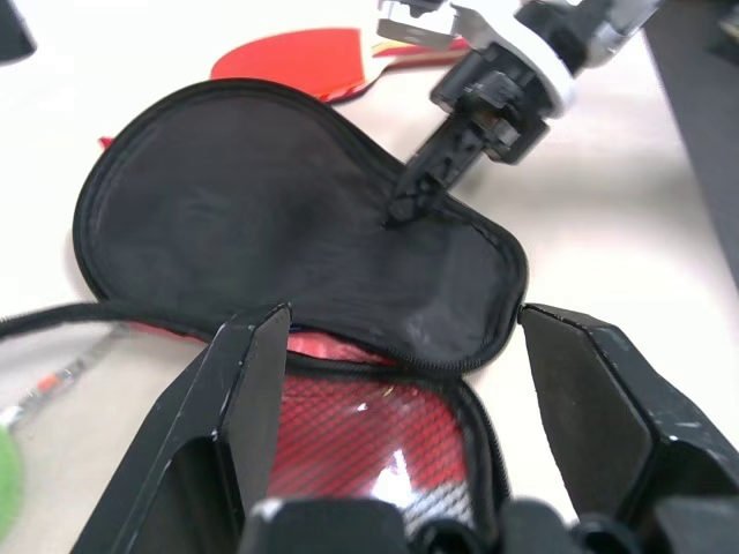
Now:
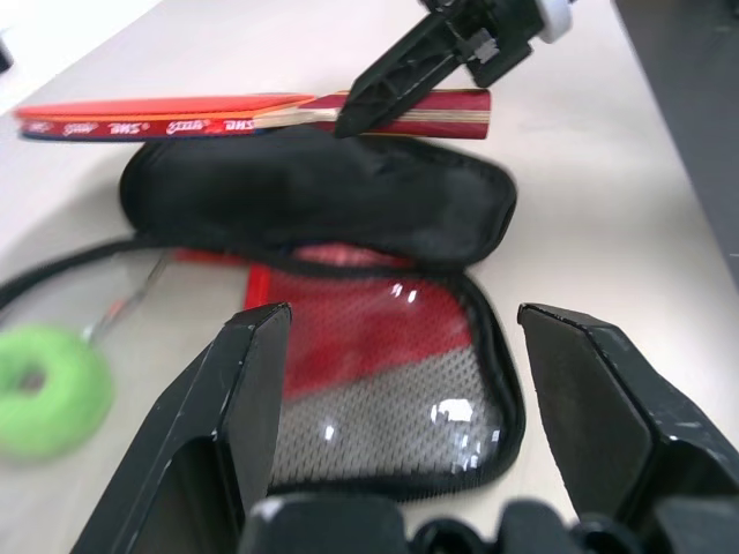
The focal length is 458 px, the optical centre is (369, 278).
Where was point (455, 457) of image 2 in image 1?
out of view
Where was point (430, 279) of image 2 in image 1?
[422, 386]
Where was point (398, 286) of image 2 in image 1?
[385, 392]
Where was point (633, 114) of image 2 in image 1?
[660, 180]
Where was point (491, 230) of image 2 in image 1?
[497, 322]
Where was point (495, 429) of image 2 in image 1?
out of view
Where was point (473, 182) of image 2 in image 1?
[480, 257]
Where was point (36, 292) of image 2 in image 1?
out of view
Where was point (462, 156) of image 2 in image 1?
[469, 222]
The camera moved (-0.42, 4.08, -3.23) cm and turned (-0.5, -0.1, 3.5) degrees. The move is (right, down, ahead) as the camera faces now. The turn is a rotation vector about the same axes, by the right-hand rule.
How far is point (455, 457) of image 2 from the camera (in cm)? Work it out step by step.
Match in image 1: out of view, so can't triangulate
Depth by eye ≈ 17.0 cm
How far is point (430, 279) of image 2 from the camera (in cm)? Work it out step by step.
Match in image 1: (422, 386)
Lens distortion: small
Without the rotation = (422, 386) rotated by (0.5, 0.1, -3.5) degrees = (429, 378)
Parallax in y = 378 - 279 = 99 px
Pixels from centre = 378 - 278 = 100 px
Depth = (focal length × move down - pixels from centre × move ahead) / parallax = (458 × 4.08 - 100 × (-3.23)) / 99 = (1868.64 - (-323)) / 99 = 2191.64 / 99 = 22.1 cm
